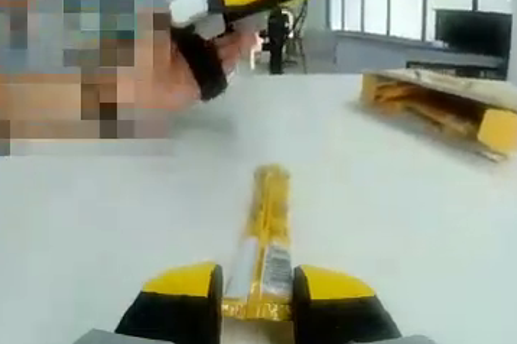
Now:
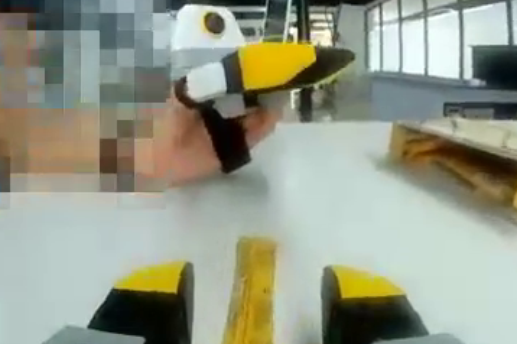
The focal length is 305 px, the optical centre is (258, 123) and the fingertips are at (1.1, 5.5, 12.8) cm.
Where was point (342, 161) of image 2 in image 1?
[317, 105]
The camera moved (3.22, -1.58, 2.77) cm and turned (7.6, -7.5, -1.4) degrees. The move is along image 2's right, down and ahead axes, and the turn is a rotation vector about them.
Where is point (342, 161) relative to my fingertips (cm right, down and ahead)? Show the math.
In image 1: (317, 105)
Lens distortion: too large to triangulate
Depth ≈ 37.7 cm
Right of the camera ≈ 10.7 cm
Down from the camera ≈ 4.8 cm
Offset = (right, down, depth) − fingertips = (10.7, 4.8, 37.7) − (1.1, 5.5, 12.8) = (9.6, -0.7, 24.9) cm
Would the fingertips close on that exact spot? no
